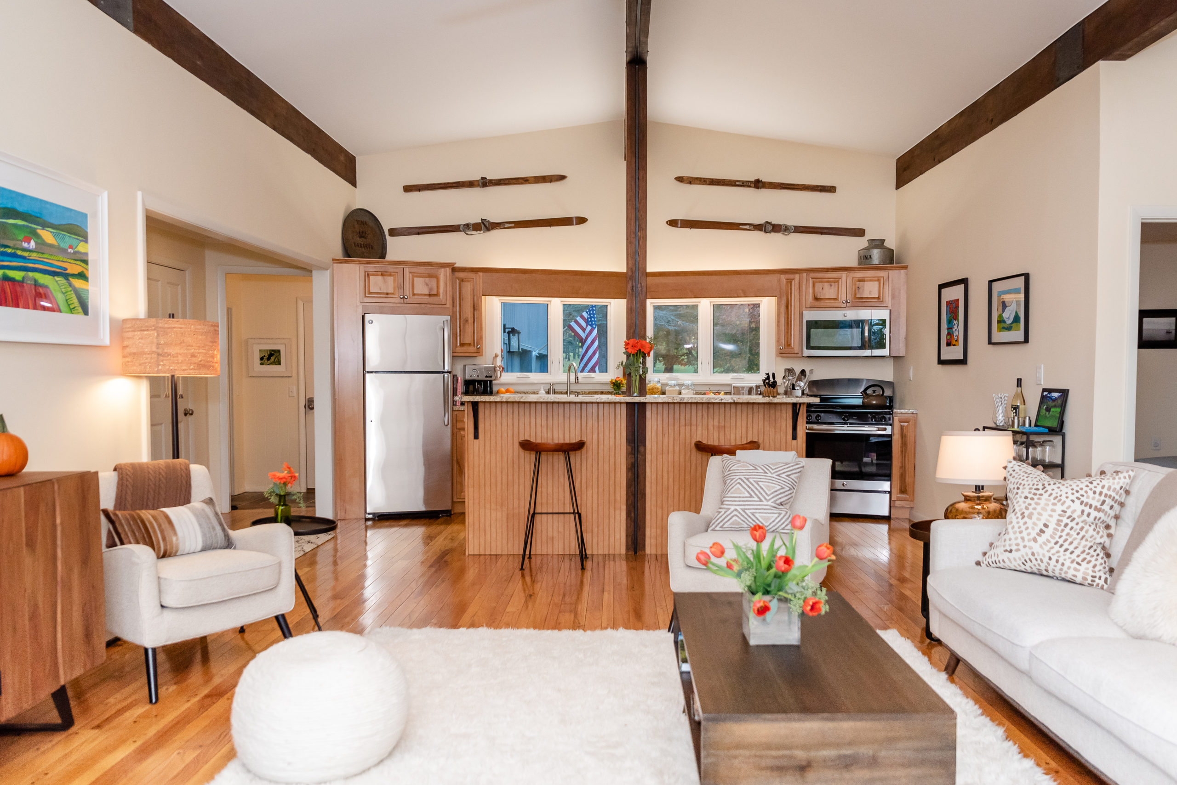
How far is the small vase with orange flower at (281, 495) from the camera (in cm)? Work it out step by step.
Edges: (268, 473), (289, 523)
Real span ≈ 28.8 cm
Span in pixels = √((289 - 268)² + (523 - 473)²) = 54 px
Focal length ≈ 720 px
Depth = focal length · real span / span in pixels = 720 · 28.8 / 54 = 384.0 cm
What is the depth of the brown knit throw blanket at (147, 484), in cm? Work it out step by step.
Edges: (116, 488), (191, 482)
Real span ≈ 32.0 cm
Span in pixels = √((191 - 116)² + (488 - 482)²) = 75 px
Depth = focal length · real span / span in pixels = 720 · 32.0 / 75 = 307.2 cm
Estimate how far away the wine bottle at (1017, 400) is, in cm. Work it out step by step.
Edges: (1018, 377), (1018, 427)
Real span ≈ 28.9 cm
Span in pixels = 427 - 377 = 50 px
Depth = focal length · real span / span in pixels = 720 · 28.9 / 50 = 416.2 cm
